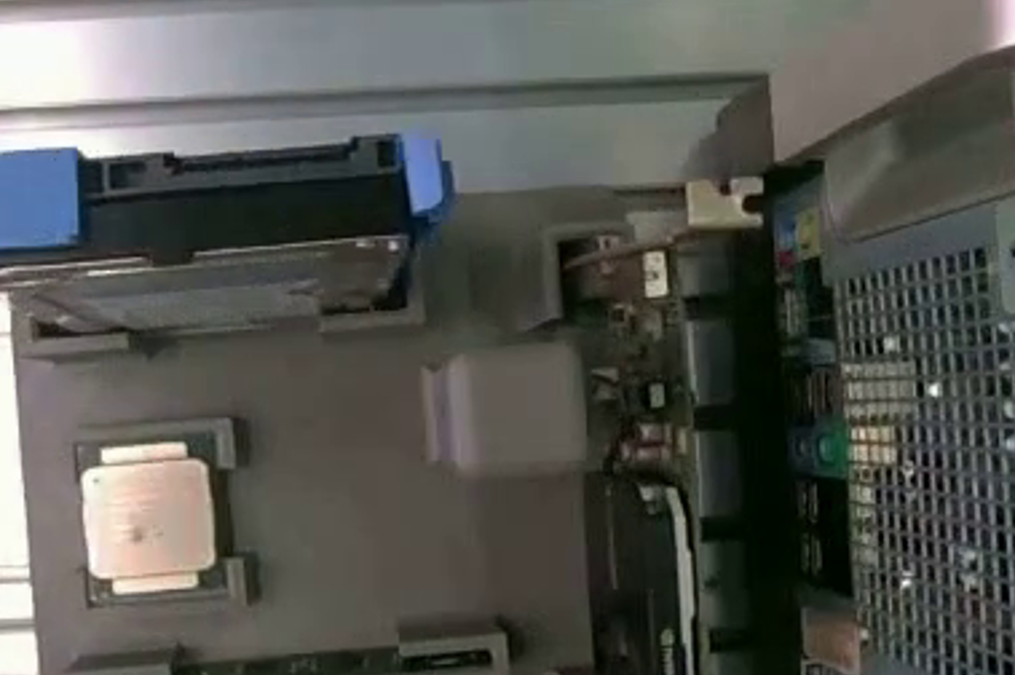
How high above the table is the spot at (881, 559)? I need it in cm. 6.4 cm
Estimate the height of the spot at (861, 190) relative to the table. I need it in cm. 6.4 cm
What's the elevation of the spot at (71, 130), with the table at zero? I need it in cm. 0.0 cm
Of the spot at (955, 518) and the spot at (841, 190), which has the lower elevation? the spot at (841, 190)
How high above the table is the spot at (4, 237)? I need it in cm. 15.7 cm
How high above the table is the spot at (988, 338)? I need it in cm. 12.2 cm
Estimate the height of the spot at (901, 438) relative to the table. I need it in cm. 7.9 cm
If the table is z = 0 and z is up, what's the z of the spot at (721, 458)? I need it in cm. 0.0 cm
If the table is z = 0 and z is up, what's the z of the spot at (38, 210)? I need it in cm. 15.7 cm
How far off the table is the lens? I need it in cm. 37.1 cm
